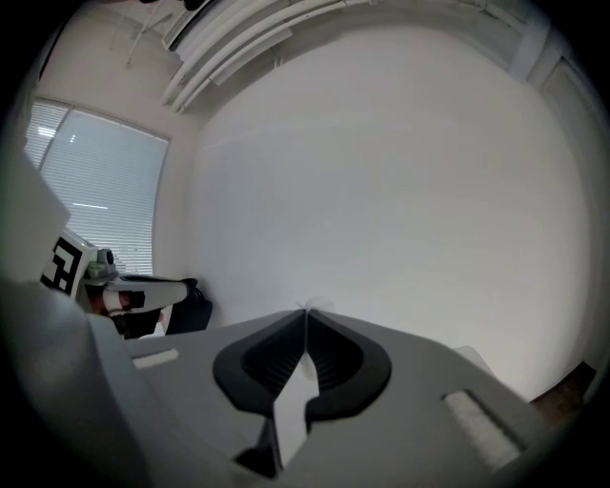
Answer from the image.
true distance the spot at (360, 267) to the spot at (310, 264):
7.0 in
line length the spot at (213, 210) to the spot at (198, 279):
20.4 in
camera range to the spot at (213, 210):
31.6 in
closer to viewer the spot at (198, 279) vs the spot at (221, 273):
The spot at (221, 273)
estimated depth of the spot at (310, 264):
20.3 in
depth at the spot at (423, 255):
14.2 in
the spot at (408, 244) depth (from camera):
15.0 in
